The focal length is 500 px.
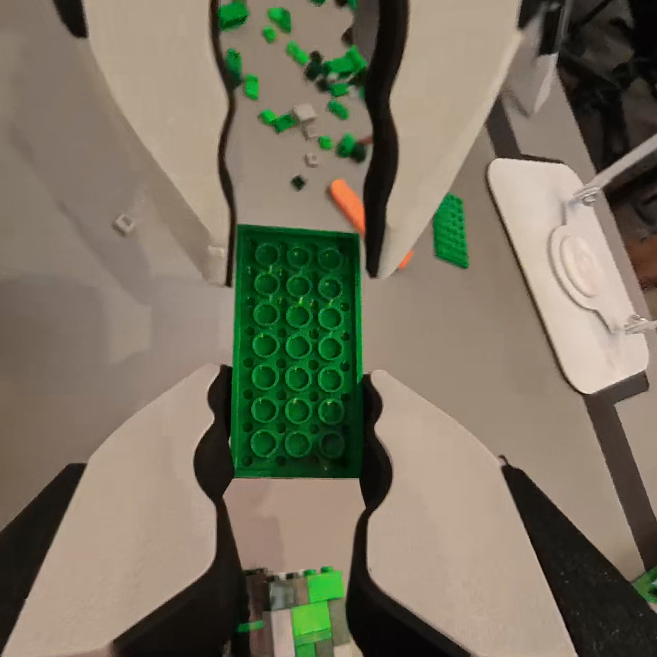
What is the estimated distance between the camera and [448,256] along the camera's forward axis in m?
0.399

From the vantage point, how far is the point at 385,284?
35.3cm

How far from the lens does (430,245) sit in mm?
398

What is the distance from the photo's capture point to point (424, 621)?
6.1cm

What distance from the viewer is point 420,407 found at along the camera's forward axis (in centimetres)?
10.9

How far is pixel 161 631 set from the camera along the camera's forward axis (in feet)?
0.189

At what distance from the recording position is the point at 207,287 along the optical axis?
270 millimetres
